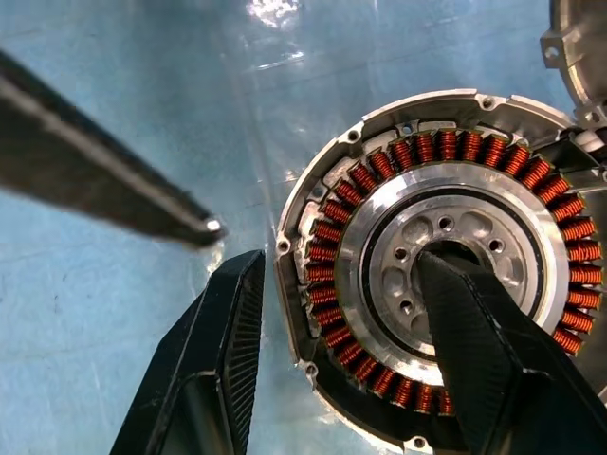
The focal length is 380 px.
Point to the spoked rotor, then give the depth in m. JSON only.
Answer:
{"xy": [394, 234], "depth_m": 0.105}

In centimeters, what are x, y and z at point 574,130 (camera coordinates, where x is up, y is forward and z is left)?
(2.5, 9.3, -7.0)

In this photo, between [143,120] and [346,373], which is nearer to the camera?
[346,373]

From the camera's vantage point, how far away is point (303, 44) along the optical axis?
12.6 cm

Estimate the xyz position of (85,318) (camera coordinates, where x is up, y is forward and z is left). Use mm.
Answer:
(-33, 136, 77)

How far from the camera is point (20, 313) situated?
13.8 cm

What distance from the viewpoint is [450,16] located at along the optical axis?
0.121 m

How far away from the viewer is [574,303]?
0.101 metres

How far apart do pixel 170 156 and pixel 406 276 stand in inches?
3.47

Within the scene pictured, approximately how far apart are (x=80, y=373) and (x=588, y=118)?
0.177m

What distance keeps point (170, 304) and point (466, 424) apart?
0.324ft

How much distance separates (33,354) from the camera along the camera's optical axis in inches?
5.44

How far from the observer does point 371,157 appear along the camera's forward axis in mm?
106

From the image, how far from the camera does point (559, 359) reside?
0.061 m

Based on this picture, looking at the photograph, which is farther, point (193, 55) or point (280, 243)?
point (193, 55)

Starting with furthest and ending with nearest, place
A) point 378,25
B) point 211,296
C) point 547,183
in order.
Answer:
point 378,25
point 547,183
point 211,296

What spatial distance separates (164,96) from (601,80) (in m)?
0.126

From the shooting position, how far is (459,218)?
0.103 meters
